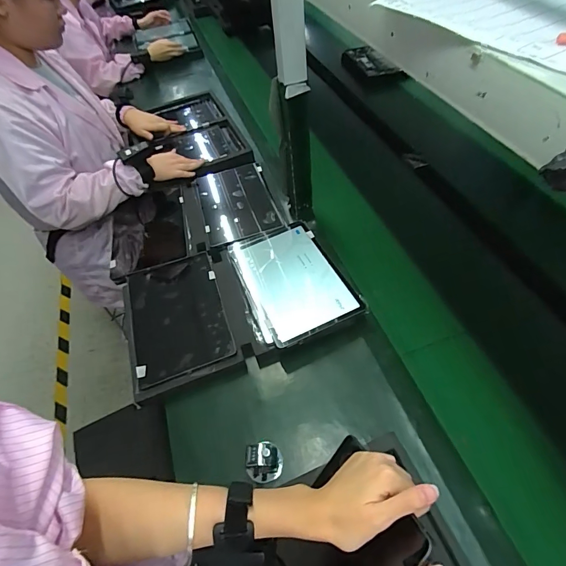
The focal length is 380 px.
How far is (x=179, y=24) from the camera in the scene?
1864mm

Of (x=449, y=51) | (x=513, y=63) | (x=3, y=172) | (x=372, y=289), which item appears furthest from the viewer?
(x=3, y=172)

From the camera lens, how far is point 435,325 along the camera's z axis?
0.69 meters

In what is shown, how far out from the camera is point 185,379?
62.2cm

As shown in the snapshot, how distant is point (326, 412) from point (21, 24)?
1.02 meters

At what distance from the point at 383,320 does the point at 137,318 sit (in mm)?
453

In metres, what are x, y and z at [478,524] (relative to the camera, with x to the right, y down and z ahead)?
(0.251, 0.309, 0.474)

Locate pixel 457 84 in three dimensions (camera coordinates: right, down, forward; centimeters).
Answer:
(14.6, -16.5, 31.1)

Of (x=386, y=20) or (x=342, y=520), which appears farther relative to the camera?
(x=386, y=20)

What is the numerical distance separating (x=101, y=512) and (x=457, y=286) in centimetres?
73.5

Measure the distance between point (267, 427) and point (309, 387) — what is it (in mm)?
93

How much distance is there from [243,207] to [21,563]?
748 millimetres

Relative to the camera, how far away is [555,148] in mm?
240

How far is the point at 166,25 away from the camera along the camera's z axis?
1836 mm

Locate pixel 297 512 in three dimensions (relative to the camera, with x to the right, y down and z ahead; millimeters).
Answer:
(13, 206, 336)

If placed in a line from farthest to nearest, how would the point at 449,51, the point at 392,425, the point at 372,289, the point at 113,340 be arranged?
the point at 113,340, the point at 372,289, the point at 392,425, the point at 449,51

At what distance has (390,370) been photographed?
605 mm

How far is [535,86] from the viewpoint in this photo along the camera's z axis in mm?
244

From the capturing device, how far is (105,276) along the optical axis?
1.11 metres

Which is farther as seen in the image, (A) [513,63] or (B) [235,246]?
(B) [235,246]

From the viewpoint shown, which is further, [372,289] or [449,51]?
[372,289]

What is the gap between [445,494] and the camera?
49.9cm

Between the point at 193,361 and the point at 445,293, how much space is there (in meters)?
0.56
